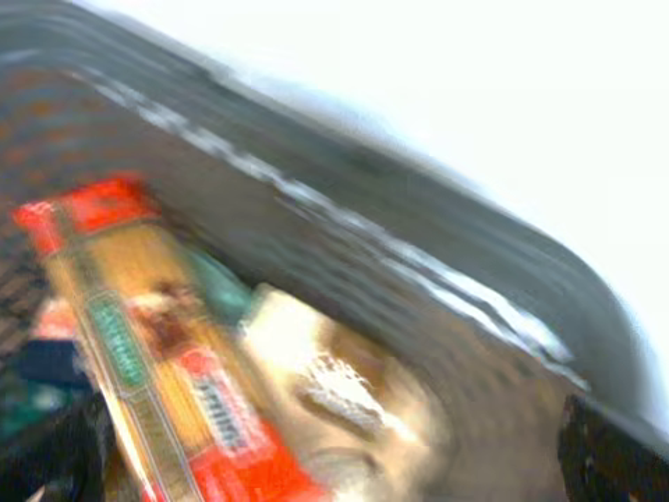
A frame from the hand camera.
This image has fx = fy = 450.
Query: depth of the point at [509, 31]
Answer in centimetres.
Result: Estimated at 24.7cm.
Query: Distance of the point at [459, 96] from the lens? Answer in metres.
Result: Estimated at 0.295m.
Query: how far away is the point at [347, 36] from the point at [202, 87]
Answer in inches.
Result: Close to 4.7in.
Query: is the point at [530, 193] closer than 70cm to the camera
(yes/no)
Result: yes
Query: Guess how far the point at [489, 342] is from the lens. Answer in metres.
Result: I'd estimate 0.259m.
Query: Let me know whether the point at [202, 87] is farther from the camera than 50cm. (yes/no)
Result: no
